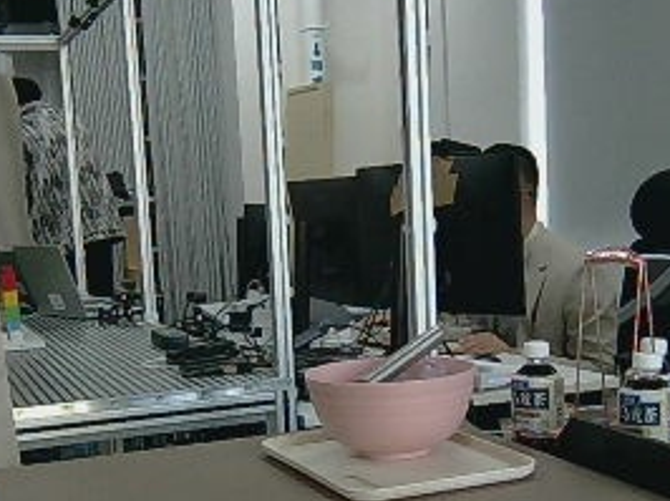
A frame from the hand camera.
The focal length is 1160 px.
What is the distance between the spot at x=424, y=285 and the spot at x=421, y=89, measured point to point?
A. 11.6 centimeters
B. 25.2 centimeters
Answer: B
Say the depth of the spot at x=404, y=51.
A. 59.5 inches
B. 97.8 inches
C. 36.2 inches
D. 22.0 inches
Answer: A
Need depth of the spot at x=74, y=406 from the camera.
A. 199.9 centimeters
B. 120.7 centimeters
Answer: A
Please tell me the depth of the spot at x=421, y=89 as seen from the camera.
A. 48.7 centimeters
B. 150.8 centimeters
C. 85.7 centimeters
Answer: B
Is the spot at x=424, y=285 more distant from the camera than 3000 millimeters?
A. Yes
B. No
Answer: B
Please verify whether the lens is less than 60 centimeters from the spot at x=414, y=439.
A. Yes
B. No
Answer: B
